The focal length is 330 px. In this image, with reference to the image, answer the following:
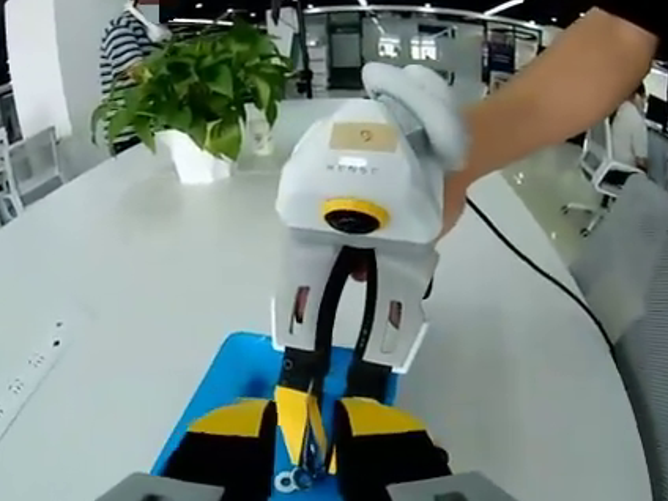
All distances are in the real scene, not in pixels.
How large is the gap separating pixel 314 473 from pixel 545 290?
0.32 m

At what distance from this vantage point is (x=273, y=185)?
60.5 cm

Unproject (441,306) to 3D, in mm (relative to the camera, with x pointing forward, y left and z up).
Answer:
(324, -111, -57)

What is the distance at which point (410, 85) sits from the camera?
0.12 m

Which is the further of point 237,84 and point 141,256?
point 237,84

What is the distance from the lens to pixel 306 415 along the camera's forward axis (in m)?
0.16

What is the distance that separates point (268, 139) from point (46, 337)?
25.31 inches

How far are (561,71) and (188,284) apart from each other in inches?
16.72

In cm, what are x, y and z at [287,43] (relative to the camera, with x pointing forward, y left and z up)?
(160.1, 23.7, 117.0)

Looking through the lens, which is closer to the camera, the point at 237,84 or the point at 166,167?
the point at 237,84

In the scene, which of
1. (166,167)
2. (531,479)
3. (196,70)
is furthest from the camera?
(166,167)

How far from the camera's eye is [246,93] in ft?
1.80

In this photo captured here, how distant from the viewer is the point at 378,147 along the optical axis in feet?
0.39

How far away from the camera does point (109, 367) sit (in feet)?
0.82

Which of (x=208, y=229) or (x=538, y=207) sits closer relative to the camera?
(x=208, y=229)

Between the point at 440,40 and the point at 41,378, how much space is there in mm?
6399

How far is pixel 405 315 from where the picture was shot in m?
0.17

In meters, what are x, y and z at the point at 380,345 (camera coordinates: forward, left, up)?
(0.162, -0.024, -0.048)

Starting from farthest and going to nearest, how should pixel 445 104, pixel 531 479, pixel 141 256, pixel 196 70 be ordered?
pixel 196 70
pixel 141 256
pixel 531 479
pixel 445 104

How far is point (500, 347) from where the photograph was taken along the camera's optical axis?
272 mm

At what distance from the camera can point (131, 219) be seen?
1.681ft

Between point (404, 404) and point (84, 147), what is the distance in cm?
315.3

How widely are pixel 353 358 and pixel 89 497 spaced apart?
225 mm
